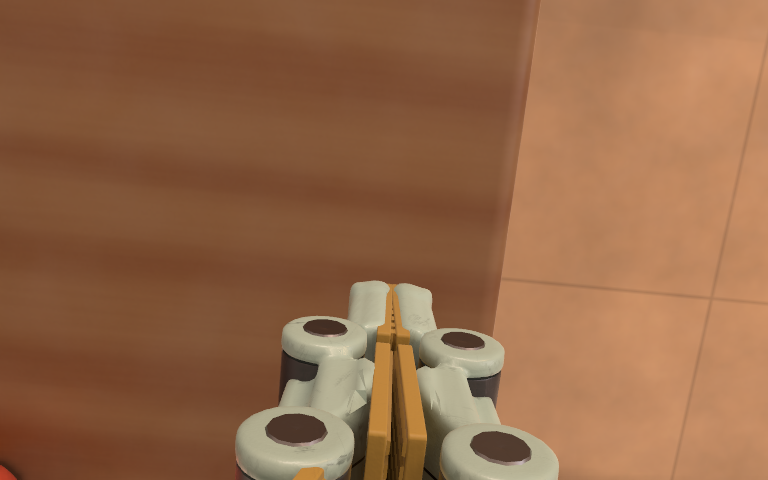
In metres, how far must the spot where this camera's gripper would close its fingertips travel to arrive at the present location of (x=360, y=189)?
0.127

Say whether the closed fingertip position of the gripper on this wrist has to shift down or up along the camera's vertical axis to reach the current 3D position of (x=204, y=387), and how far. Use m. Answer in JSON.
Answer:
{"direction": "down", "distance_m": 0.037}

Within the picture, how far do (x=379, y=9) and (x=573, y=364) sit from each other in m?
0.982

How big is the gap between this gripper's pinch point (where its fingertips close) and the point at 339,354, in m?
0.040

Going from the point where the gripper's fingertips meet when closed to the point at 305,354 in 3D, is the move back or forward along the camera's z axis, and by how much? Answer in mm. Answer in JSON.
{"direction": "back", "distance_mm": 37}

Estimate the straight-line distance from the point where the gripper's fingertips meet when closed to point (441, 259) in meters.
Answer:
0.127

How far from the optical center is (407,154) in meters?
0.312

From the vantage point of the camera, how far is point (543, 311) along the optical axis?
115.4cm

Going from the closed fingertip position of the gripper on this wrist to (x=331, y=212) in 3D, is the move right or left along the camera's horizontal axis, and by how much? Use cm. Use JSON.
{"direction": "left", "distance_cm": 2.4}

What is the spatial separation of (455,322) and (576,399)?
936 mm

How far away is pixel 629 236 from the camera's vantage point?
112.4cm

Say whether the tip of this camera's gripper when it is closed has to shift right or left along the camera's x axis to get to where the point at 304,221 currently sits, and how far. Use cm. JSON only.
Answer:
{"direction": "left", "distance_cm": 3.7}

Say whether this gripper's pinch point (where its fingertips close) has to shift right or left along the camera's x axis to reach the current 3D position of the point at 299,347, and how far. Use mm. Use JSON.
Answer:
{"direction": "left", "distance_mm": 21}

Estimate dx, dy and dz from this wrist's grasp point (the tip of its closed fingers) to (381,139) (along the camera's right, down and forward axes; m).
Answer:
(-0.002, -0.078, 0.108)

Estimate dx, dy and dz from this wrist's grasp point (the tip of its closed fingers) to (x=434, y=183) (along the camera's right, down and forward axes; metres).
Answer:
(0.022, -0.059, 0.113)

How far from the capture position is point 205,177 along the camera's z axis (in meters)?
0.315

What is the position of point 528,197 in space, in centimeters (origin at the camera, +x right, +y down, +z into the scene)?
(22.6, -6.6, 110.9)

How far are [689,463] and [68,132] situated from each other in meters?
1.207

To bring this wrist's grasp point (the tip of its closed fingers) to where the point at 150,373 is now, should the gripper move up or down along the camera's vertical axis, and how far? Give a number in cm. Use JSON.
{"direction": "down", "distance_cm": 3.0}

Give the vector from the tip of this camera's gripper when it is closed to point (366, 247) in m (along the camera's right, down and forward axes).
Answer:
(-0.009, -0.030, 0.120)
